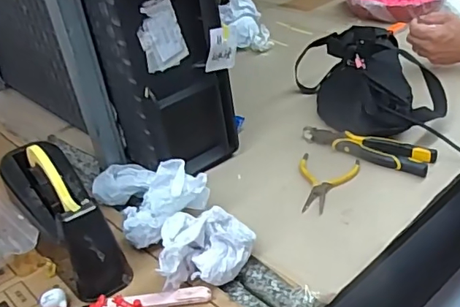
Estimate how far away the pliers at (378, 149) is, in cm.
72.9
